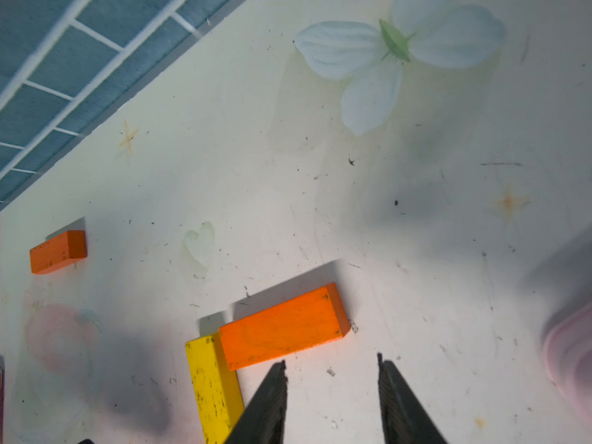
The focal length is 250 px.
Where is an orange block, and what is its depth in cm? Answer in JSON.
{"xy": [304, 322], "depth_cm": 14.7}
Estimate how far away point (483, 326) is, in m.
0.122
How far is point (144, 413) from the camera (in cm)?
23.0
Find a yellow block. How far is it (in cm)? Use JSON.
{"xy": [215, 383], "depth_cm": 17.4}
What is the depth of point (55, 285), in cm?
31.3
